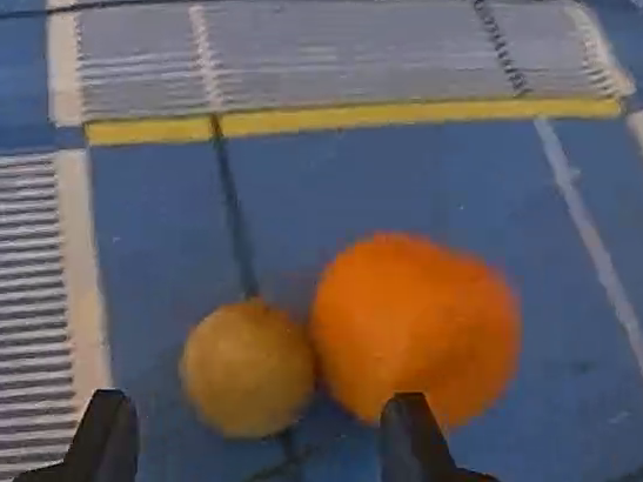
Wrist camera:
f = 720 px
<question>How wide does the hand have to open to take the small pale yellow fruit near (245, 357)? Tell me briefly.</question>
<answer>2.5 centimeters wide.</answer>
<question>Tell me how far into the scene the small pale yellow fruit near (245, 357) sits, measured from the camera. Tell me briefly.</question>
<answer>Somewhere near 13.0 centimeters.</answer>
